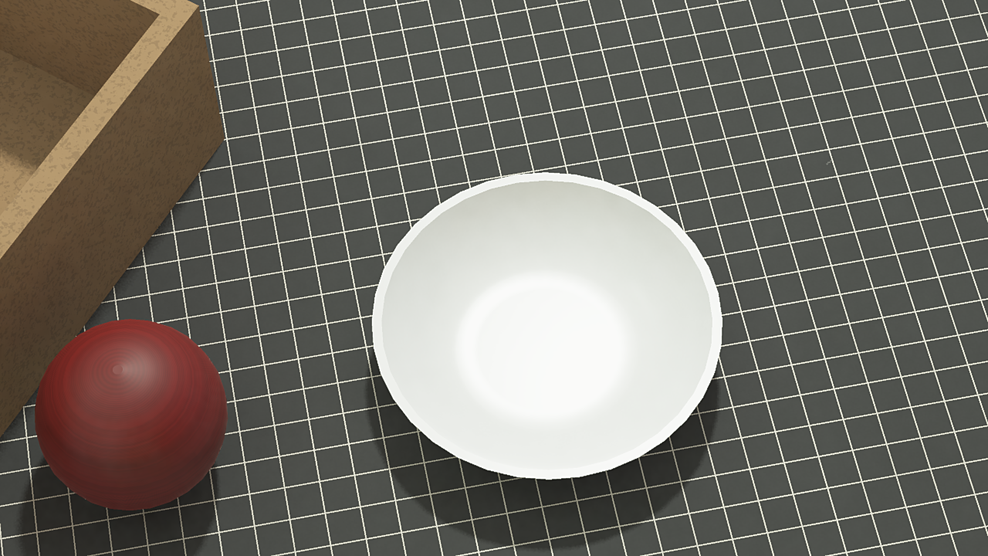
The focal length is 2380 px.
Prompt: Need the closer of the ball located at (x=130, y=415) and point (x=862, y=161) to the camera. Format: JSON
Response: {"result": "ball located at (x=130, y=415)"}

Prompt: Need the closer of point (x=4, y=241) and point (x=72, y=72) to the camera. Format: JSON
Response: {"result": "point (x=4, y=241)"}

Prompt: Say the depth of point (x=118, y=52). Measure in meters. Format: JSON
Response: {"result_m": 0.775}

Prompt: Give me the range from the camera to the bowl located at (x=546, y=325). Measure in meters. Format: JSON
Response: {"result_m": 0.763}

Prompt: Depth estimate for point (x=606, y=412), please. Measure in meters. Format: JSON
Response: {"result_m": 0.747}

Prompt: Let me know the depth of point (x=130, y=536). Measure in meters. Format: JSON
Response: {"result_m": 0.732}

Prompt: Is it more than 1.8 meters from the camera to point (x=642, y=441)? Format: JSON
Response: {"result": false}

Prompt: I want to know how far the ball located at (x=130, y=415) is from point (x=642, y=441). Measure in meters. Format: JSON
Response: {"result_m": 0.155}

